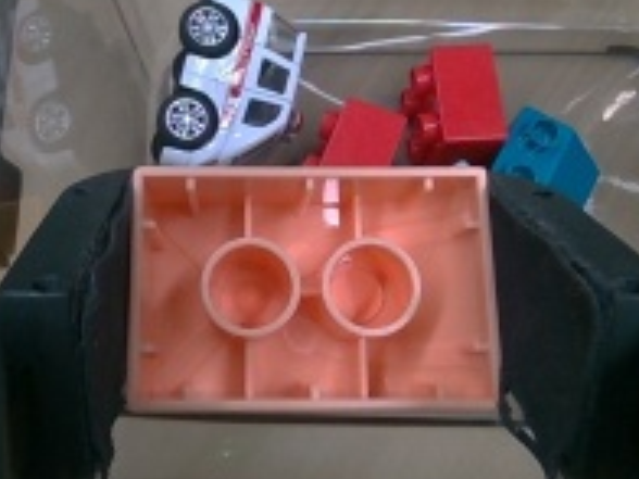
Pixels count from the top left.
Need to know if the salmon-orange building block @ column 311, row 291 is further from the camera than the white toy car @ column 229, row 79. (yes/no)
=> No
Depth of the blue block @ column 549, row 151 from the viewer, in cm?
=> It's roughly 21.4 centimeters from the lens.
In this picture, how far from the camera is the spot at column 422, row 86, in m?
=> It's 0.220 meters away.
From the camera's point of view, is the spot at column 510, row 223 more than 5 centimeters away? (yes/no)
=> Yes
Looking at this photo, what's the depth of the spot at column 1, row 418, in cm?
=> It's about 5.9 centimeters away.
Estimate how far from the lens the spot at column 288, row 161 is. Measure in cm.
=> Roughly 24.1 centimeters from the viewpoint.
